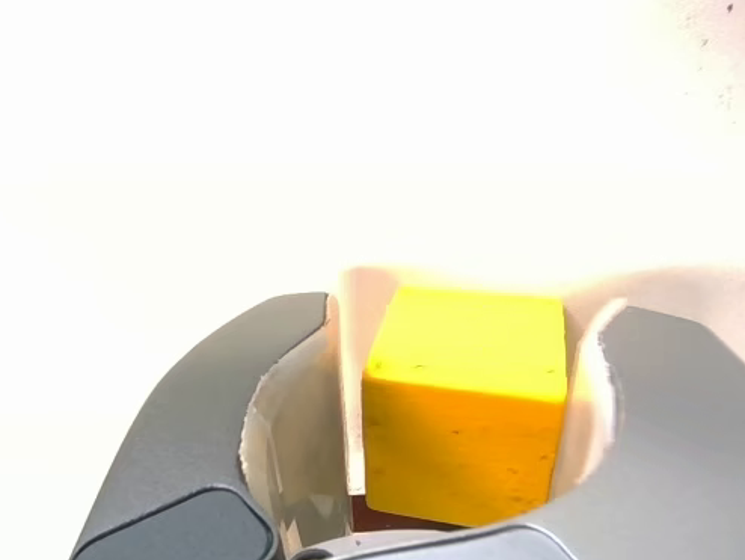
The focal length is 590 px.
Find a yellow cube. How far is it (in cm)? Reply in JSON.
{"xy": [463, 382], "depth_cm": 11.2}
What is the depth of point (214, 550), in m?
0.067
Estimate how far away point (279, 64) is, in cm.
13.2
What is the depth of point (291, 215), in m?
0.151
